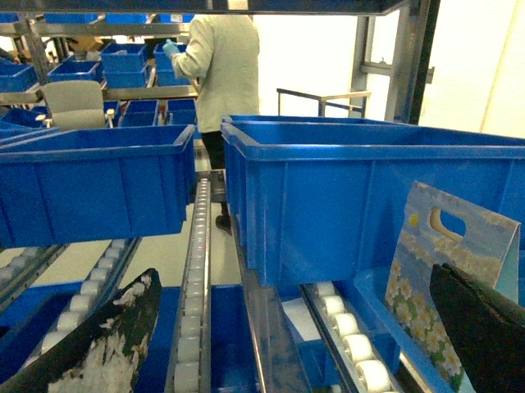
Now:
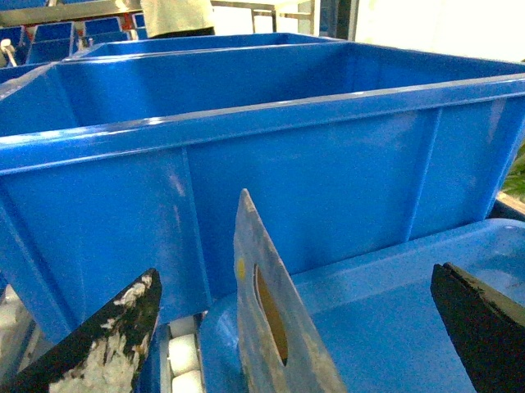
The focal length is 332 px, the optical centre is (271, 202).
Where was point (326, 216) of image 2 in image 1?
hidden
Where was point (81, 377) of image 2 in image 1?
on the gripper
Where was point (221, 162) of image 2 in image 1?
[386, 173]
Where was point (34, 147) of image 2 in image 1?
[312, 150]
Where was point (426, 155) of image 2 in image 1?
[499, 189]
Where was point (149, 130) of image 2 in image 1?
[361, 149]
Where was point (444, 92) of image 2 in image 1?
[511, 150]
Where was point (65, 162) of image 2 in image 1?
[321, 159]
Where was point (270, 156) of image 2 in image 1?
[410, 174]
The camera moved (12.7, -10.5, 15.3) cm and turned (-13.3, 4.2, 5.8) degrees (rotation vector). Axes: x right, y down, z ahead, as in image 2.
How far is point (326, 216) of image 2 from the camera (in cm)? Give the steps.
Match in image 1: hidden, so can't triangulate
Depth by eye ≈ 27.2 cm
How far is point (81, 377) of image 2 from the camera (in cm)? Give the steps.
Match in image 1: it moves with the camera, so can't triangulate
Depth by eye ≈ 6.3 cm
